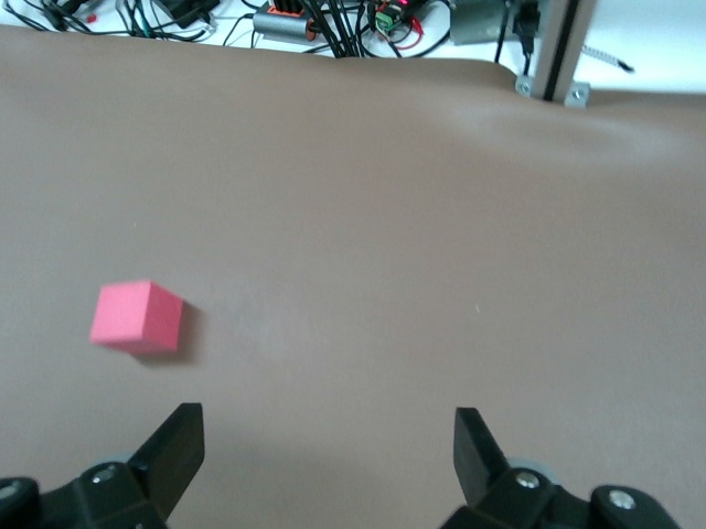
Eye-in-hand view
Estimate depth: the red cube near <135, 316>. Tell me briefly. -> The red cube near <135, 316> appears at a camera distance of 16.3 in.
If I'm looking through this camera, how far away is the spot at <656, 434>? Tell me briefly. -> The spot at <656, 434> lies at roughly 13.4 in from the camera.
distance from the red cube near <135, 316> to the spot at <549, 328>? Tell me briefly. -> Going straight from the red cube near <135, 316> to the spot at <549, 328> covers 15.5 in.
